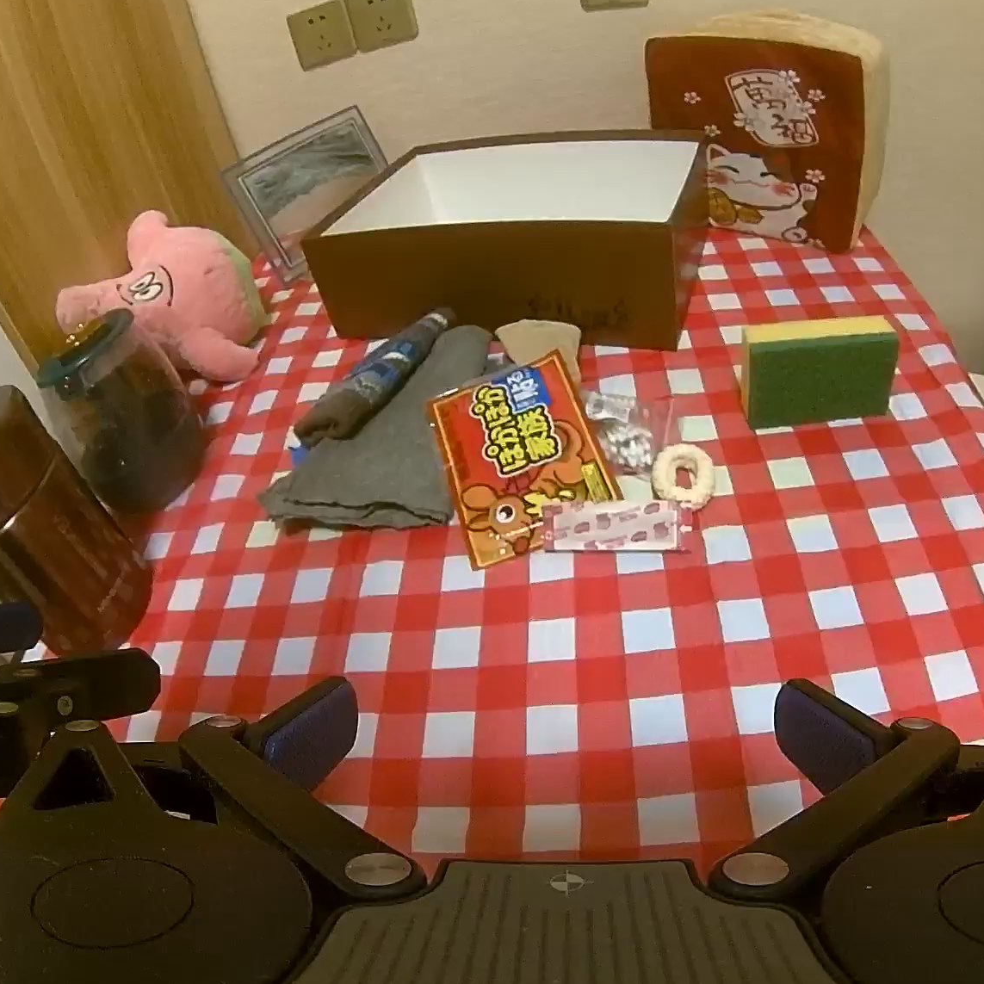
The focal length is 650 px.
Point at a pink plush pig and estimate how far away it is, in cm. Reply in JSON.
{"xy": [191, 293], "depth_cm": 53.0}
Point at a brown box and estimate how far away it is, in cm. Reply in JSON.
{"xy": [584, 231], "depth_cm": 45.1}
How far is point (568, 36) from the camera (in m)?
0.656
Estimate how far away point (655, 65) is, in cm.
53.6
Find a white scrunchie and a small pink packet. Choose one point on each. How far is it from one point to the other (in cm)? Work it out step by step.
White scrunchie: at (684, 456), depth ~ 42.2 cm
Small pink packet: at (574, 526), depth ~ 39.3 cm
Difference in the image plane ~ 8.7 cm
Depth difference = 42.2 - 39.3 = 2.9 cm
Distance = sqrt(difference in the image plane**2 + depth difference**2) = sqrt(8.7**2 + 2.9**2) = 9.2 cm
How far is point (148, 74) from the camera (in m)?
0.516
